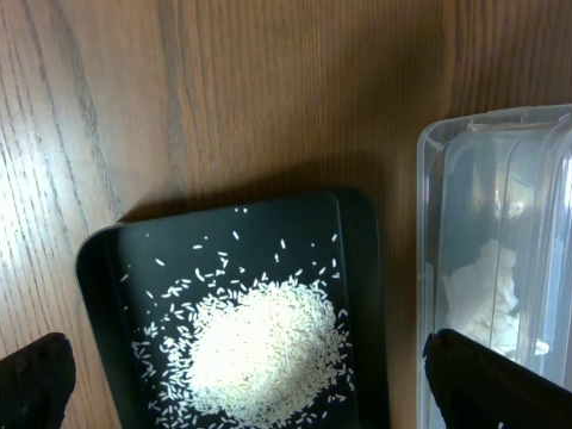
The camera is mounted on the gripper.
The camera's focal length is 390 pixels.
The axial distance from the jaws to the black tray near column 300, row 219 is 17.9 cm.
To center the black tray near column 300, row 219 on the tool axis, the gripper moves 3.9 cm to the right and 5.4 cm down.
